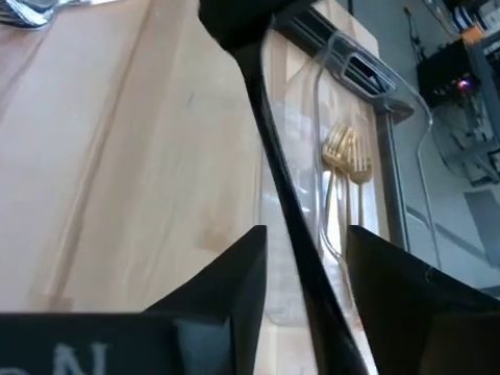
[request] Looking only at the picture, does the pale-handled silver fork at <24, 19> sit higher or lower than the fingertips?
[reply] higher
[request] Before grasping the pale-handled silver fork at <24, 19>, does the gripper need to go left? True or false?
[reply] true
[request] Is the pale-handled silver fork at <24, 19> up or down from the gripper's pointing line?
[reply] up
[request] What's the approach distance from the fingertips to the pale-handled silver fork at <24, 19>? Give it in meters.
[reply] 0.155
